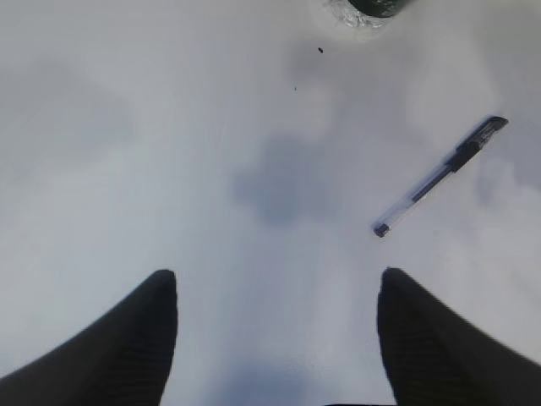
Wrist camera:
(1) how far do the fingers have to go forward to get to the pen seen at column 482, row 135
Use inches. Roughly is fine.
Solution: 9 in
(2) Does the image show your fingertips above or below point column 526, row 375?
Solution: Above
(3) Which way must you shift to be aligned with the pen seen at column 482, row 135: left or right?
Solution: Right
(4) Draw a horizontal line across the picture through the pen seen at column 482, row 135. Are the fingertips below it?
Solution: Yes
